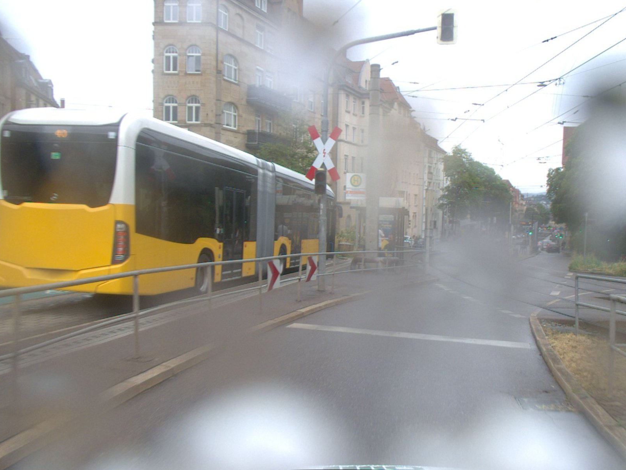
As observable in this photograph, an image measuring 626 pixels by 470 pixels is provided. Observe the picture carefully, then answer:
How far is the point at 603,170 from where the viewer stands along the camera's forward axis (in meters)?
48.3

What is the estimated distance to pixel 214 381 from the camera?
6666 mm

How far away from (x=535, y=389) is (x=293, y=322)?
5.07 metres

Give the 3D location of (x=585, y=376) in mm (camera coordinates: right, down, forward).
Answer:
(3021, 1497, 6878)

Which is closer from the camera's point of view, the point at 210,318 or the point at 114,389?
the point at 114,389

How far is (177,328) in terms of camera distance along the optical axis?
29.4 feet

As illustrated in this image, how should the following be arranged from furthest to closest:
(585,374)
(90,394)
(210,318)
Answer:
(210,318) > (585,374) > (90,394)

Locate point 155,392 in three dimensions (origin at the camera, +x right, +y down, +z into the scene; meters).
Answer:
(-1.49, 1.41, 6.03)

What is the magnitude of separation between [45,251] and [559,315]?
34.1ft

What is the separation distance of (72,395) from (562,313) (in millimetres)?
11870

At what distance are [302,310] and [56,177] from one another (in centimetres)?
471

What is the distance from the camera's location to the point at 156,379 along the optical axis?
6.21 m

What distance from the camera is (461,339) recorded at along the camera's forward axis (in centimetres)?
977

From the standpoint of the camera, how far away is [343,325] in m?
10.9

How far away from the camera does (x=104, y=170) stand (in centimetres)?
1023

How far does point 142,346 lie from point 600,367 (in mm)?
5352

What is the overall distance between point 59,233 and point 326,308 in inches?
202

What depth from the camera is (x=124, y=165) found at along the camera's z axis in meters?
10.3

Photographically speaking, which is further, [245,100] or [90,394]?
[245,100]

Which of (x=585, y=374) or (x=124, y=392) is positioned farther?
(x=585, y=374)

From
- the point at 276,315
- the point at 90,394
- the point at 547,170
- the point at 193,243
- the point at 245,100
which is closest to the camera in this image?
the point at 90,394

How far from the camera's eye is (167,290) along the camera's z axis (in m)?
11.7

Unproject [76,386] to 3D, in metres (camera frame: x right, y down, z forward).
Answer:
(-2.12, 1.29, 5.77)
